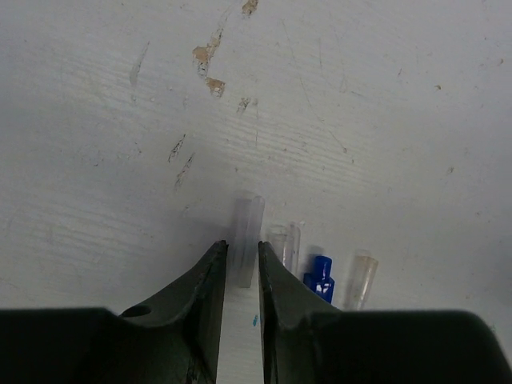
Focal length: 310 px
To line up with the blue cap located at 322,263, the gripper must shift right.
